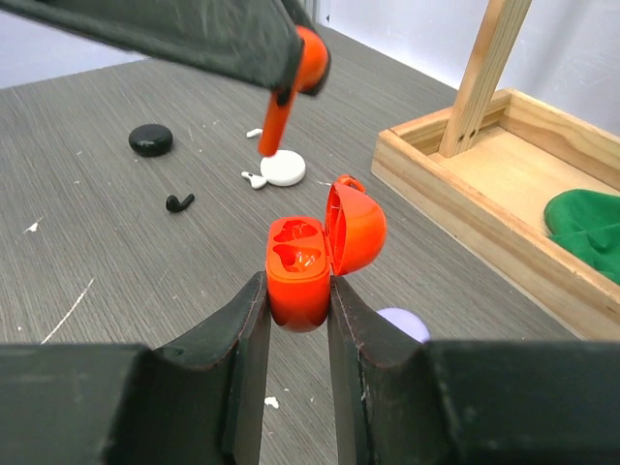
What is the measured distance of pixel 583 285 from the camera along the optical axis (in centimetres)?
27.9

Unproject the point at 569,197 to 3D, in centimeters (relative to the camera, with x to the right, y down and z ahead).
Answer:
(27.3, -4.1, 38.8)

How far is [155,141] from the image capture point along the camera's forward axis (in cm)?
42.8

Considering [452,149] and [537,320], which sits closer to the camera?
[537,320]

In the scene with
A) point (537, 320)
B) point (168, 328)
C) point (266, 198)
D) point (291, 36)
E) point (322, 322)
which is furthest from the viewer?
point (266, 198)

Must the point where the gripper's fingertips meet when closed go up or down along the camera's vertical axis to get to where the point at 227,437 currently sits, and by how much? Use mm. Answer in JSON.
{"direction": "down", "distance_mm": 19}

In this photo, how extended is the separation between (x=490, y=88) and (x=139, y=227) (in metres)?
0.392

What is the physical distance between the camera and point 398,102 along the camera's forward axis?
22.03 inches

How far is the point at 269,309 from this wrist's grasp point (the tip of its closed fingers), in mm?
23

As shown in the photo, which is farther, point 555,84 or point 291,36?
point 555,84

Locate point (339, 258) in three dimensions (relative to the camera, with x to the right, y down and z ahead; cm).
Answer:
(1.0, 0.6, 11.5)

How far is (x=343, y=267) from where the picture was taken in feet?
0.373

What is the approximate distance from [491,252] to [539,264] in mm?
42

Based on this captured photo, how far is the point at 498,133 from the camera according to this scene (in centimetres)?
50.0

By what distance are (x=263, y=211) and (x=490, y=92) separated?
280mm

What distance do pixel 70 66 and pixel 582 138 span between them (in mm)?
739

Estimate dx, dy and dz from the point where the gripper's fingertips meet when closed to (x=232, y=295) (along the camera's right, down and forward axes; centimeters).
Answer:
(-5.8, 3.1, 16.3)

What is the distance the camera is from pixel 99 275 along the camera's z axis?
0.319 m

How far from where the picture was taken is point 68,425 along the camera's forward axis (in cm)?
3.0

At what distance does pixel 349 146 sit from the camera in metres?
0.472

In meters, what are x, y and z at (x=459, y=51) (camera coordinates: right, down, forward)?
(0.249, -0.297, 0.606)

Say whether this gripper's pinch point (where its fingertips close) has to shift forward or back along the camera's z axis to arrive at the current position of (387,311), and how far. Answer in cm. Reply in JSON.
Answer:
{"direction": "forward", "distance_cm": 13.7}

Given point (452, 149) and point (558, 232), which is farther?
point (452, 149)

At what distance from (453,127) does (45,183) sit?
1.477 ft

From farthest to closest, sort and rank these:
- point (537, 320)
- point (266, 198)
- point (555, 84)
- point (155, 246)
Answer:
point (555, 84) → point (266, 198) → point (155, 246) → point (537, 320)

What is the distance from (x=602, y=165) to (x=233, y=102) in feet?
1.527

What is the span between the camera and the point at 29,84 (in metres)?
0.546
